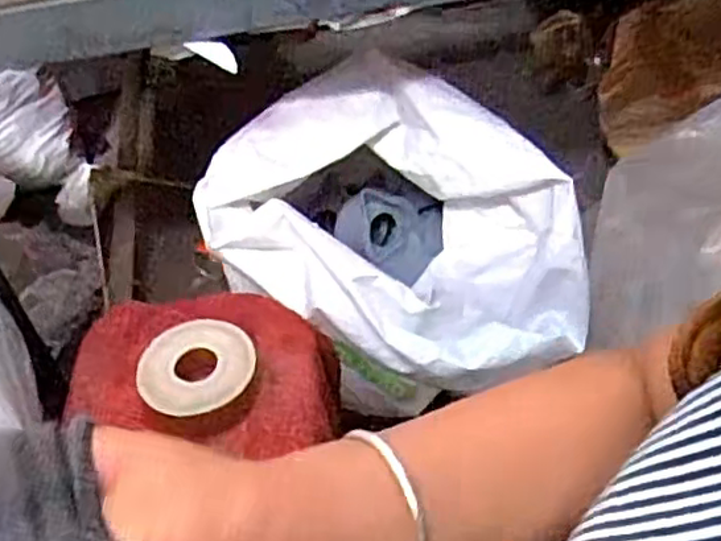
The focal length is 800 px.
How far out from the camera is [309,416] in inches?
26.19

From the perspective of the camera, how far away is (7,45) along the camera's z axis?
56.6 cm

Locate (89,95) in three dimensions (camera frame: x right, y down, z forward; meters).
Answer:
(-0.544, -0.351, 1.583)

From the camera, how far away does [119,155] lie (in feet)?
5.071

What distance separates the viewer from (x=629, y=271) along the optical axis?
0.849m

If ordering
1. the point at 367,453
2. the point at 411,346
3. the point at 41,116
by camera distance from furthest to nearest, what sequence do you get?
the point at 41,116 > the point at 411,346 > the point at 367,453

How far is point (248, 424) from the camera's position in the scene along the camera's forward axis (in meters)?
0.644

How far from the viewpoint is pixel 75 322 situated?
1.266 metres

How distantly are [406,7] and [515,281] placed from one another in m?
0.328

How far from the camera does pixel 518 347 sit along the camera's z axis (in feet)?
2.443

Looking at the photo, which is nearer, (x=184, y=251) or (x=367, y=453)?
(x=367, y=453)

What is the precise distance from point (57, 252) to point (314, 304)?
27.56 inches

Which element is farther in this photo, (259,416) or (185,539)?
(259,416)

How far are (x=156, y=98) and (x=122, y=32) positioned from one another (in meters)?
0.892

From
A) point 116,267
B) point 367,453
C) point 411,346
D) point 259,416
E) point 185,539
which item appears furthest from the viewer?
point 116,267

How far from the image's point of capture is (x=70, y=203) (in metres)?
1.463

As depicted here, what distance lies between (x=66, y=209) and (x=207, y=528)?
1.267 m

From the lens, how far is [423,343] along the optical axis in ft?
2.373

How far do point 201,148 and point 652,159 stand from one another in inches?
39.45

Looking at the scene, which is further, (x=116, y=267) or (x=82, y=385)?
(x=116, y=267)

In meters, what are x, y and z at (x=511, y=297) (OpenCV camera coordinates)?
(0.157, 0.028, 0.832)

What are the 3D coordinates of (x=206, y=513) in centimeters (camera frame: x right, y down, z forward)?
(-6.0, 9.6, 31.0)

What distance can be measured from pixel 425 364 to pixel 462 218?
7.74 inches
